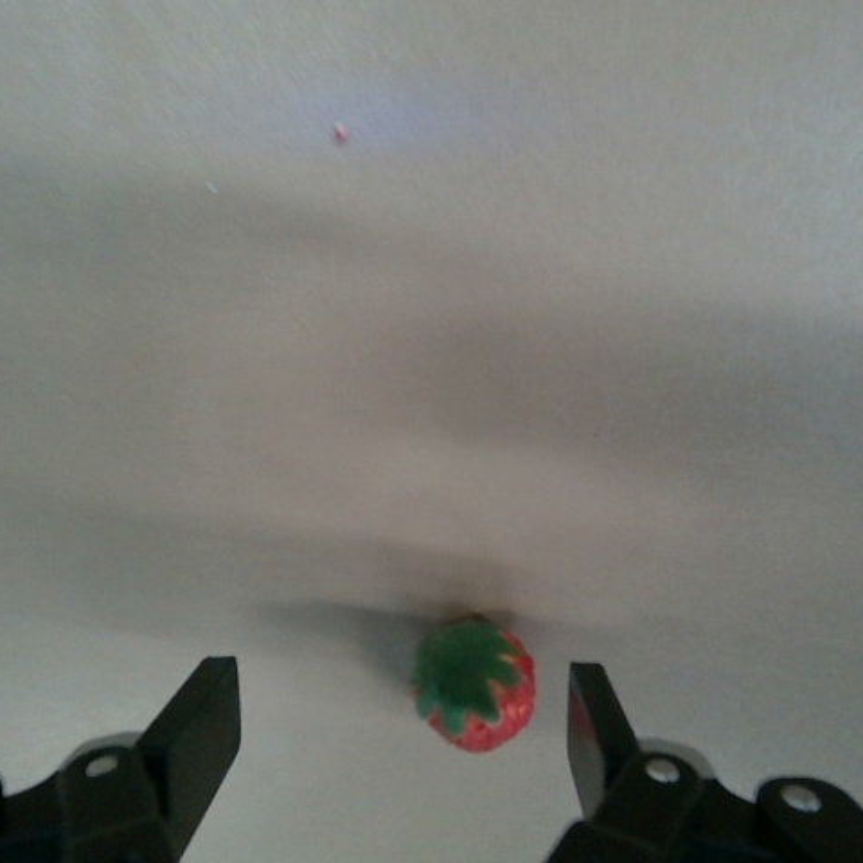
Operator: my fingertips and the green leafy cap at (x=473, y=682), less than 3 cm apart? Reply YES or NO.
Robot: YES
